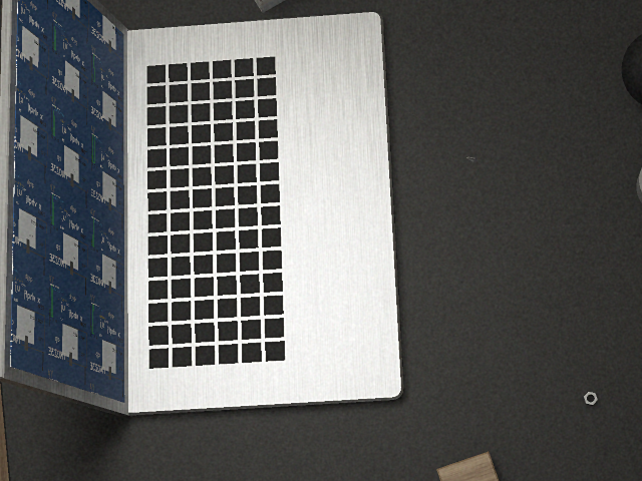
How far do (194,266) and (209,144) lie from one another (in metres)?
0.11

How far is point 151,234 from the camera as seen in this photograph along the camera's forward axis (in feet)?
3.76

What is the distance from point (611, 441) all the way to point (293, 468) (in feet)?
0.83

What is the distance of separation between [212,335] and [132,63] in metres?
0.25

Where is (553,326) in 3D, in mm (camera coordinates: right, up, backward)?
(187, -69, -1102)

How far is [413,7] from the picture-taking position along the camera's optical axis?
1186mm

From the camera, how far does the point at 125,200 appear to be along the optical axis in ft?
3.78

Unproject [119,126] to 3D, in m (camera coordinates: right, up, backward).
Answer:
(-0.168, 0.095, -1.155)

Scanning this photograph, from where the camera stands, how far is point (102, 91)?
1.13m

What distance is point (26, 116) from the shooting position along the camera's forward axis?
990mm

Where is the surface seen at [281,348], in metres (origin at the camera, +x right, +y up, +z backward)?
(-0.032, -0.087, -1.108)

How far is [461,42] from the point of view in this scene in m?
1.17

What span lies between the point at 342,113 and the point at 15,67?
0.29 metres

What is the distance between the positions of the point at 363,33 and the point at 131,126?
21.3 centimetres

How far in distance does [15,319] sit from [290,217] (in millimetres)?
277

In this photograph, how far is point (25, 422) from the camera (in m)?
1.13

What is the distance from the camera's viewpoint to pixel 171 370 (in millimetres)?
1114

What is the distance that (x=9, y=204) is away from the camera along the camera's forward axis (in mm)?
952
